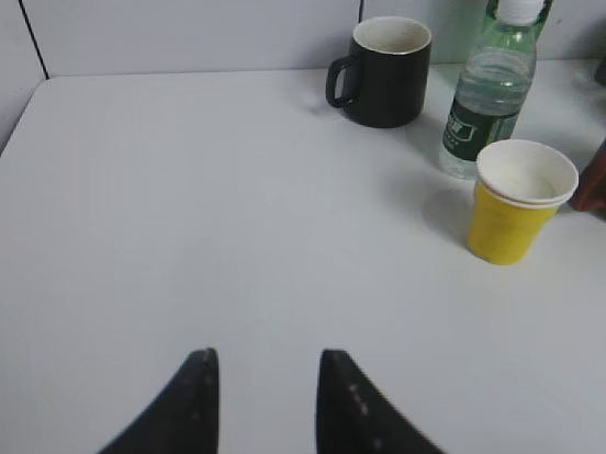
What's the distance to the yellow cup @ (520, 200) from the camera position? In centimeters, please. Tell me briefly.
The estimated depth of the yellow cup @ (520, 200) from the camera is 39.4 cm.
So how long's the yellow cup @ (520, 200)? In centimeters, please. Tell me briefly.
Measured along its longest side, the yellow cup @ (520, 200) is about 9.8 cm.
